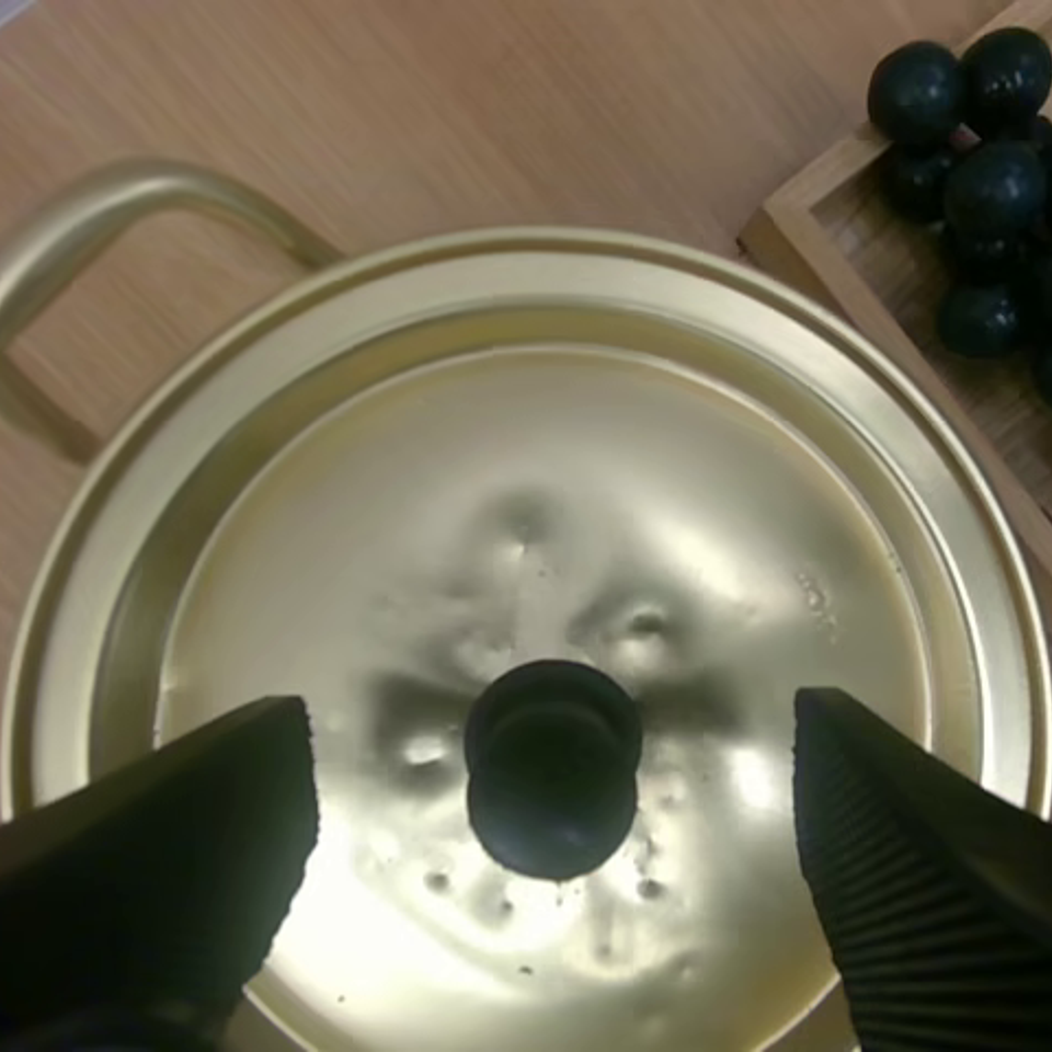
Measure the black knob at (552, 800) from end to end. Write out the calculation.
True span ≈ 3.3 cm
Endpoints: (552, 658), (552, 879)
Apparent span = 879 − 658 = 221 px
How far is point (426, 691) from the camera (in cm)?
13.8
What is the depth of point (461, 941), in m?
0.14
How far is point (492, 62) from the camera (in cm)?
21.0
